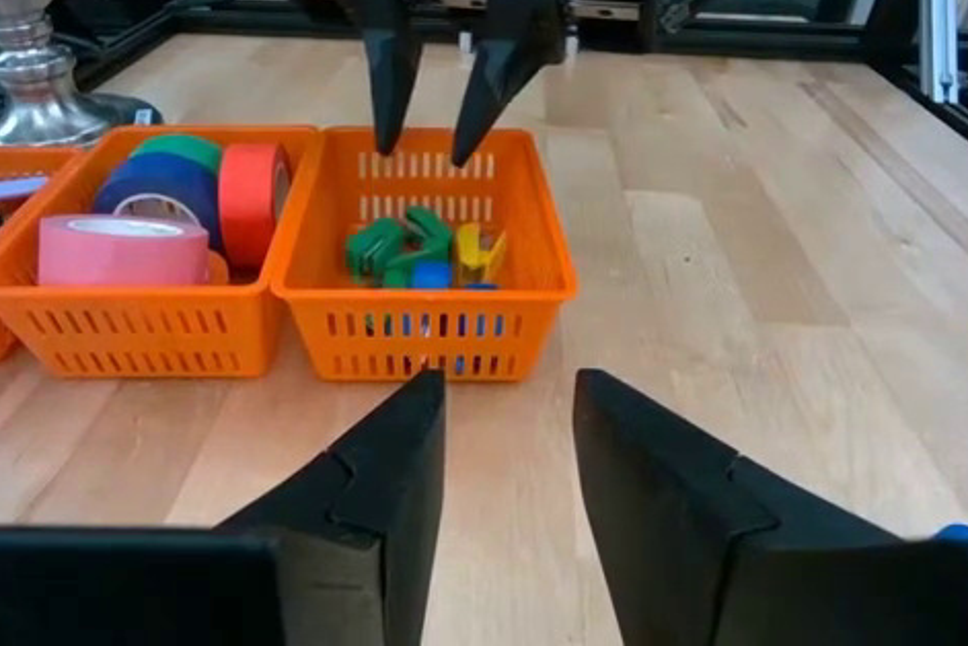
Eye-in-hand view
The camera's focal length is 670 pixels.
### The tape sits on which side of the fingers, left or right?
left

